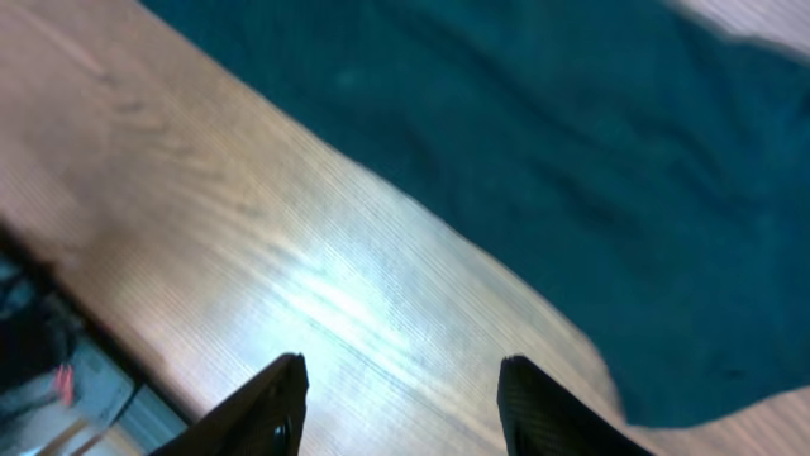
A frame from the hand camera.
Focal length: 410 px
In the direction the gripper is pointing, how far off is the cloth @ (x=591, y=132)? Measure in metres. 0.199 metres.
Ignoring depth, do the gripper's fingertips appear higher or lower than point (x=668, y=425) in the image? Higher.
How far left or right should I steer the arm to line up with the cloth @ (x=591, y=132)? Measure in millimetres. Right by 124 millimetres.
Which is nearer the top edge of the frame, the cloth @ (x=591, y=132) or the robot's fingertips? The cloth @ (x=591, y=132).
